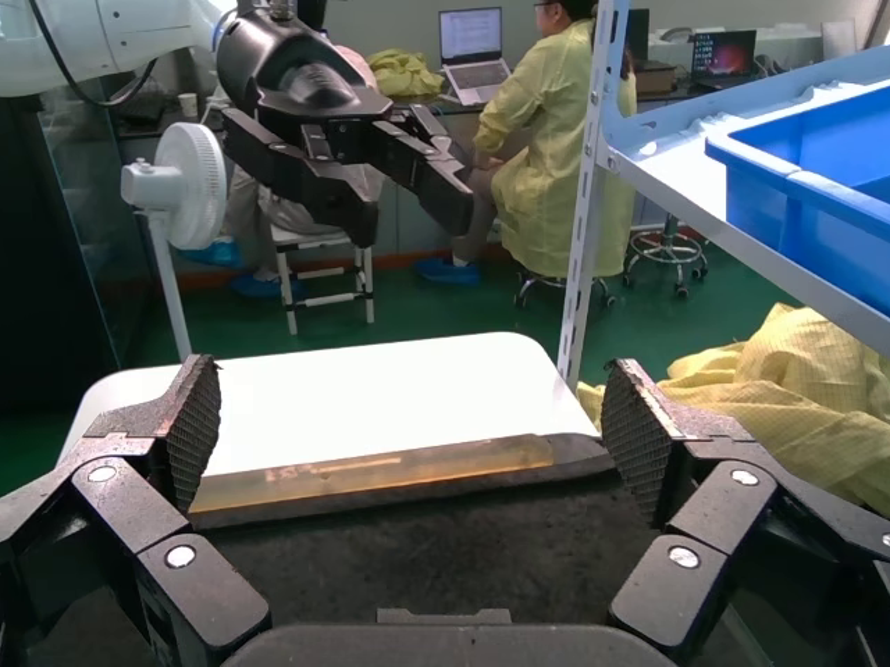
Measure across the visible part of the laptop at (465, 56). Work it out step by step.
Actual size ≈ 25.0 cm
Opposite edges: (443, 60), (501, 52)
Size in pixels = sqrt((501 - 443)^2 + (60 - 52)^2) = 59 px
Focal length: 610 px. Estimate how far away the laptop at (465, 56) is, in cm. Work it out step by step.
Distance = focal length * actual size / size in pixels = 610 * 25.0 / 59 = 258.5 cm
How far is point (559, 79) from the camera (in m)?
1.866
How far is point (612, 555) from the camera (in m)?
0.498
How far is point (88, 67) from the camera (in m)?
0.528
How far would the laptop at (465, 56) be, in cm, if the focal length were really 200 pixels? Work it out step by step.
Distance = focal length * actual size / size in pixels = 200 * 25.0 / 59 = 84.7 cm
